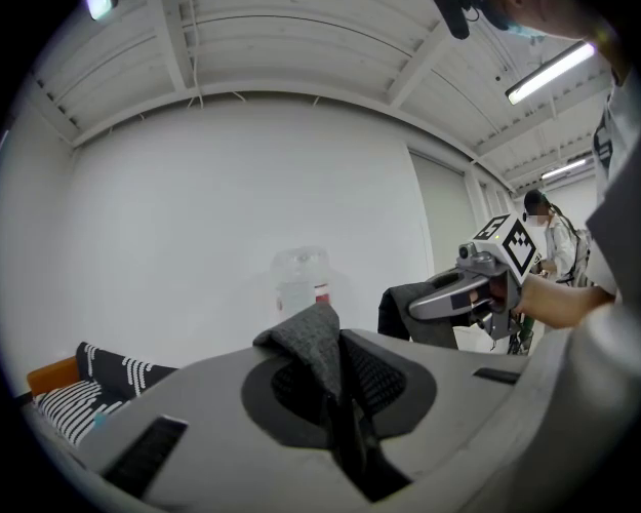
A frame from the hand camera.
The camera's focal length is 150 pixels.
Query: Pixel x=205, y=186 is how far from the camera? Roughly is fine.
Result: 0.79 m.
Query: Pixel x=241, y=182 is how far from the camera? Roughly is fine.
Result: 0.85 m.
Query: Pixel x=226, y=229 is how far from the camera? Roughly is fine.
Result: 0.80 m.
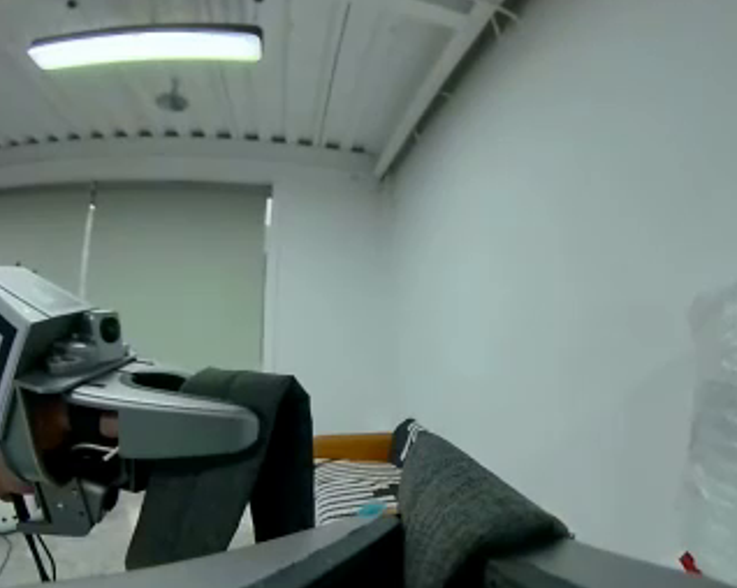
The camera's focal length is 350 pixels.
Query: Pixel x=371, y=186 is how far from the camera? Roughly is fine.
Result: 3.22 m.
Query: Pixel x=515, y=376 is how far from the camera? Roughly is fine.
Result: 1.16 m.
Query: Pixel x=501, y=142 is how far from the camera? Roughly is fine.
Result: 1.40 m.
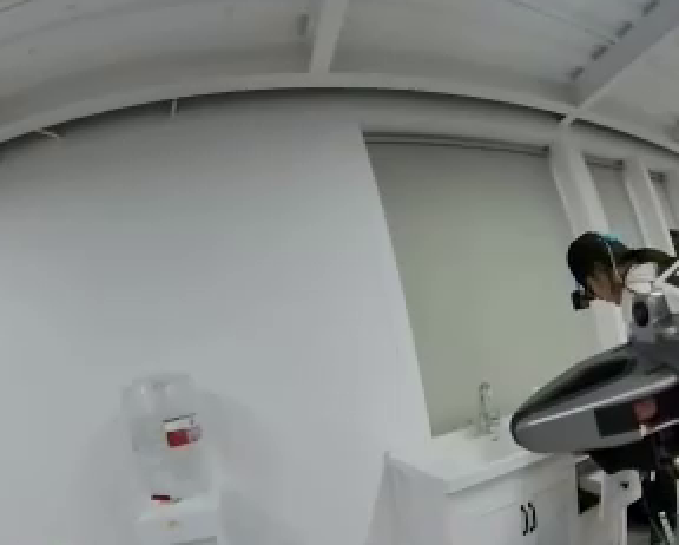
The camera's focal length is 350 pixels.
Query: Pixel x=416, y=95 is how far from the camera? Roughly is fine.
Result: 2.18 m.
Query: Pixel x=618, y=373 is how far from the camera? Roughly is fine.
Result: 0.20 m.
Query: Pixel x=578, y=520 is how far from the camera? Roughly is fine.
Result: 1.06 m.
